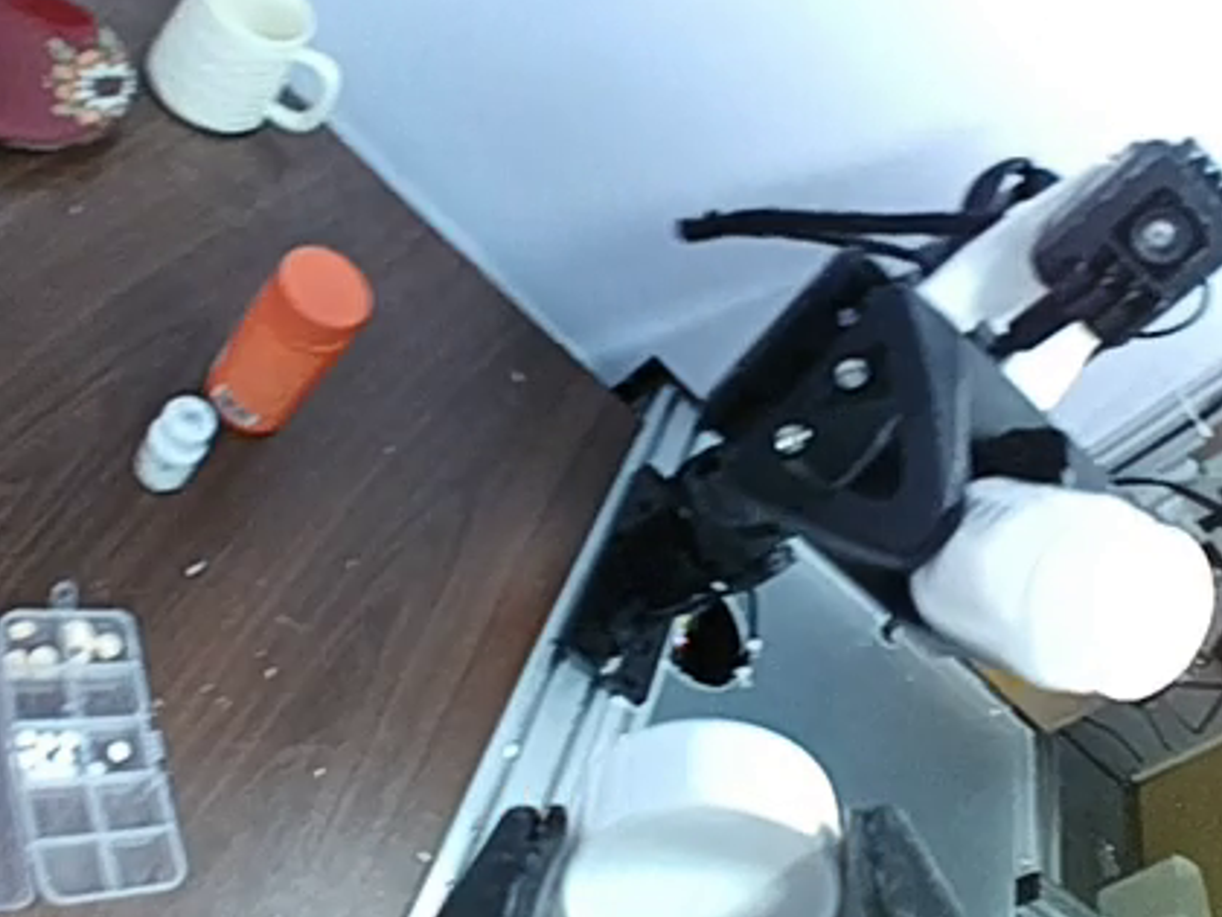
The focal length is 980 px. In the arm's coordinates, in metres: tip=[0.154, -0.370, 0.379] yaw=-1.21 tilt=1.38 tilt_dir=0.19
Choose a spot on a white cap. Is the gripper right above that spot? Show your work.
White cap: pixel (702, 895)
Where the gripper would land: (700, 857)
Offset right in the picture ~ -0.003 m
Offset up in the picture ~ -0.006 m
Picture right, in the arm's axes = (cos(yaw), sin(yaw)) = (cos(-1.21), sin(-1.21)) = (0.353, -0.936)
Picture up, in the arm's axes = (-sin(yaw), cos(yaw)) = (0.936, 0.353)
Move = offset right * picture right + offset up * picture up = -0.003 * (0.353, -0.936) + (-0.006) * (0.936, 0.353) = (-0.007, 0.001) m
New position = tip + move = (0.154, -0.370) + (-0.007, 0.001) = (0.147, -0.369) m
Distance to move = sqrt((-0.007)**2 + 0.001**2) = 0.007 m
Lined up (within 0.02 m)? 0.007 < 0.02, so yes
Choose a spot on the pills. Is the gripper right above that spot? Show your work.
Pills: pixel (85, 638)
Where the gripper would land: (700, 857)
Offset right in the picture ~ -0.055 m
Offset up in the picture ~ 0.166 m
Picture right, in the arm's axes = (cos(yaw), sin(yaw)) = (cos(-1.21), sin(-1.21)) = (0.353, -0.936)
Picture up, in the arm's axes = (-sin(yaw), cos(yaw)) = (0.936, 0.353)
Move = offset right * picture right + offset up * picture up = -0.055 * (0.353, -0.936) + 0.166 * (0.936, 0.353) = (0.136, 0.110) m
New position = tip + move = (0.154, -0.370) + (0.136, 0.110) = (0.290, -0.260) m
Distance to move = sqrt(0.136**2 + 0.110**2) = 0.175 m
Lined up (within 0.02 m)? 0.175 >= 0.02, so no
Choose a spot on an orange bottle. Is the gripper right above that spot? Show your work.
Orange bottle: pixel (286, 342)
Where the gripper would land: (700, 857)
Offset right in the picture ~ -0.034 m
Offset up in the picture ~ 0.325 m
Picture right, in the arm's axes = (cos(yaw), sin(yaw)) = (cos(-1.21), sin(-1.21)) = (0.353, -0.936)
Picture up, in the arm's axes = (-sin(yaw), cos(yaw)) = (0.936, 0.353)
Move = offset right * picture right + offset up * picture up = -0.034 * (0.353, -0.936) + 0.325 * (0.936, 0.353) = (0.292, 0.147) m
New position = tip + move = (0.154, -0.370) + (0.292, 0.147) = (0.446, -0.223) m
Distance to move = sqrt(0.292**2 + 0.147**2) = 0.327 m
Lined up (within 0.02 m)? 0.327 >= 0.02, so no
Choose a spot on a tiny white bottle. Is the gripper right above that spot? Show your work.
Tiny white bottle: pixel (173, 446)
Where the gripper would land: (700, 857)
Offset right in the picture ~ -0.058 m
Offset up in the picture ~ 0.265 m
Picture right, in the arm's axes = (cos(yaw), sin(yaw)) = (cos(-1.21), sin(-1.21)) = (0.353, -0.936)
Picture up, in the arm's axes = (-sin(yaw), cos(yaw)) = (0.936, 0.353)
Move = offset right * picture right + offset up * picture up = -0.058 * (0.353, -0.936) + 0.265 * (0.936, 0.353) = (0.228, 0.148) m
New position = tip + move = (0.154, -0.370) + (0.228, 0.148) = (0.382, -0.222) m
Distance to move = sqrt(0.228**2 + 0.148**2) = 0.272 m
Lined up (within 0.02 m)? 0.272 >= 0.02, so no
